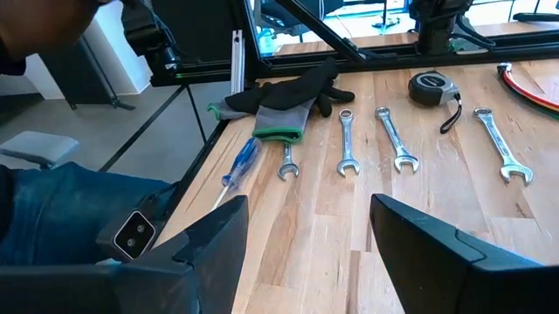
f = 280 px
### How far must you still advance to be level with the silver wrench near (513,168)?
I'd say 19.8 cm.

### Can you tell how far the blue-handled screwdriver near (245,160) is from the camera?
The depth is 39.9 cm.

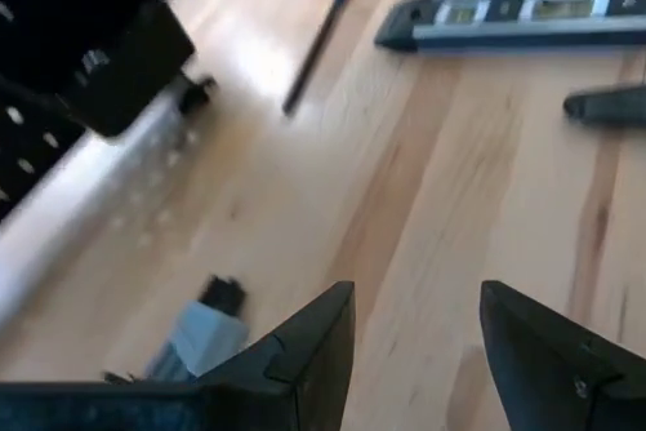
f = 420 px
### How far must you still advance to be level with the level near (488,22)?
I'd say 17.0 cm.

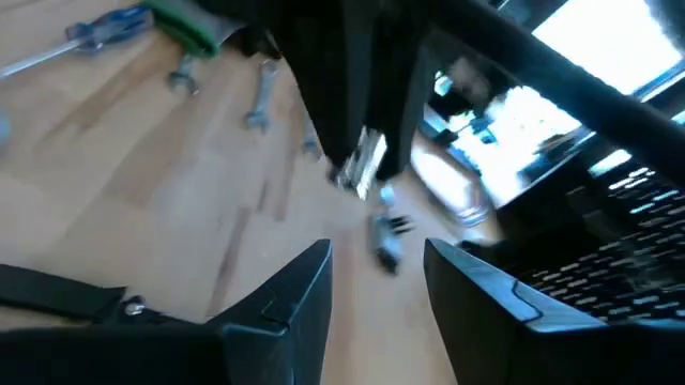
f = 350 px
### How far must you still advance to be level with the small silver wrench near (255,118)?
I'd say 28.7 cm.

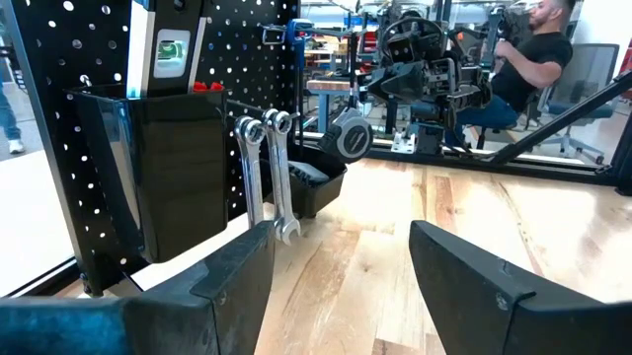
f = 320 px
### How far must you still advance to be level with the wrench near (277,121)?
I'd say 20.7 cm.

